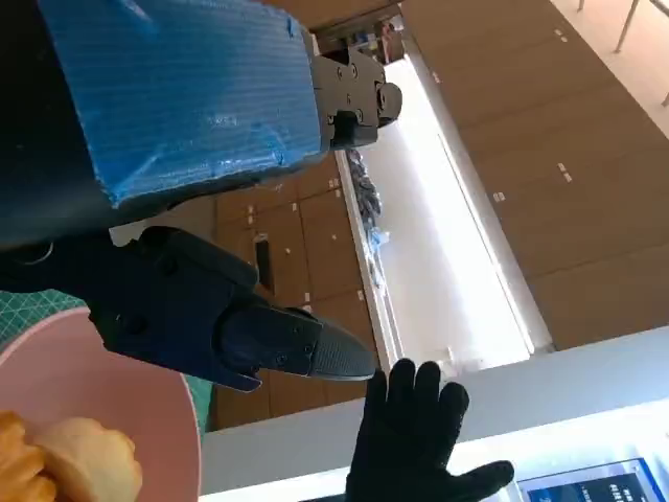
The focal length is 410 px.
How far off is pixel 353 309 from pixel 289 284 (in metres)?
0.370

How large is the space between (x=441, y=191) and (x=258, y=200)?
1.112 meters

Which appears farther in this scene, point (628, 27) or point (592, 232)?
point (628, 27)

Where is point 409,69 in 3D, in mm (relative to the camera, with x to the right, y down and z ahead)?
(567, -1372, 3040)

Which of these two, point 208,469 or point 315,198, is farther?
point 315,198

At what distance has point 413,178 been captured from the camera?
261.6 centimetres

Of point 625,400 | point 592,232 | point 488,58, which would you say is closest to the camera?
point 625,400

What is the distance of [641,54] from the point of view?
2728mm

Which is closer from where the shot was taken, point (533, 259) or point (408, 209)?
point (533, 259)

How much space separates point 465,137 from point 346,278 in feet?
3.306

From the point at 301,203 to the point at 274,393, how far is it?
105.0 centimetres

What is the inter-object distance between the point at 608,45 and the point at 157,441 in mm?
3637

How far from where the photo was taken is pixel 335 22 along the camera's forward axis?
334.2cm

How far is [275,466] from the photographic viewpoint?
997mm

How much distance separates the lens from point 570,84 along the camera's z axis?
2201mm

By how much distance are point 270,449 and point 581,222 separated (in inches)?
63.40

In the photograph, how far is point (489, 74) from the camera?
2.383 metres

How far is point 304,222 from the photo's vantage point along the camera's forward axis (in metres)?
2.265

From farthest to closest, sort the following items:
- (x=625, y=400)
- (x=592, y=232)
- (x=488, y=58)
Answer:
(x=488, y=58) > (x=592, y=232) > (x=625, y=400)

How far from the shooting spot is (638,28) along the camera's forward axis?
2.832 meters

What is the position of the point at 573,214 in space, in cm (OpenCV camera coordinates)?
(108.1, -17.5, 183.1)

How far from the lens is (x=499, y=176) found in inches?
80.03

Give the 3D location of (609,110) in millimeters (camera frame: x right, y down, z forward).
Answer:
(1401, -726, 2053)
